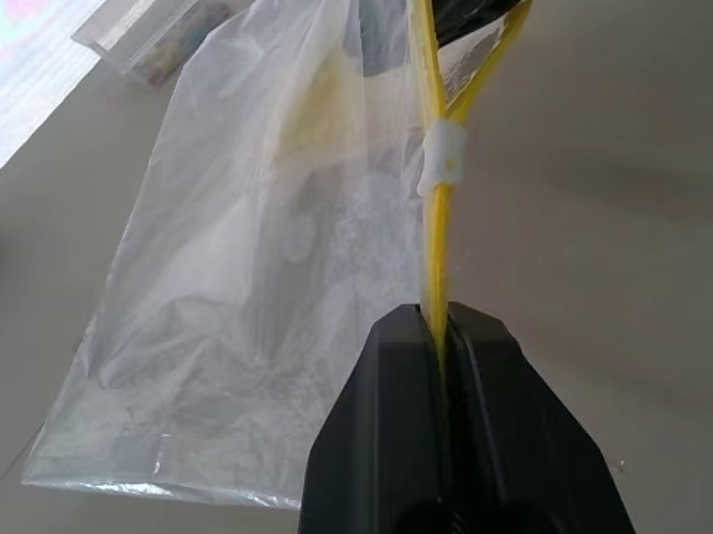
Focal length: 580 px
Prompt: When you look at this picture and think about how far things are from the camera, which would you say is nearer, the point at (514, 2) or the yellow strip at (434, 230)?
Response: yellow strip at (434, 230)

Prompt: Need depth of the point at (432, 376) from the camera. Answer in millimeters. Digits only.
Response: 72

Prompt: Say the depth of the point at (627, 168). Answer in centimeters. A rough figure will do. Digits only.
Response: 16

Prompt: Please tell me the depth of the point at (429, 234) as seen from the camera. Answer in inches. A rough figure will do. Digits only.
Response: 3

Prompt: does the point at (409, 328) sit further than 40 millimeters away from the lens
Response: Yes

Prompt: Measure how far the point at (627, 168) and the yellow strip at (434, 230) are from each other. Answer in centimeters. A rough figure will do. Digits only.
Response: 10

